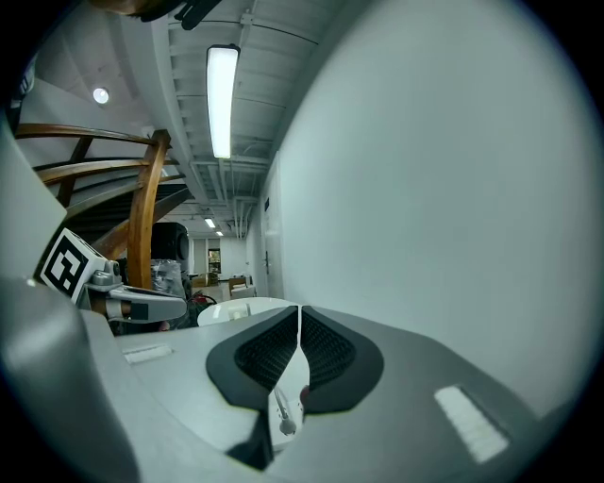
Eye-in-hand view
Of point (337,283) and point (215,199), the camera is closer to point (337,283).
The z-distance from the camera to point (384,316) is 35.0cm.
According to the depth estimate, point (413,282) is 28.3cm from the camera.
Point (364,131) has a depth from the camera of 38.4cm.
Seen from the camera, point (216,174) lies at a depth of 181.1cm.
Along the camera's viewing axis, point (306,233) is 80.2cm out.
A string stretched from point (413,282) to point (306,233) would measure 58.6cm.
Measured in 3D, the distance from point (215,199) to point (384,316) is 329.4cm.
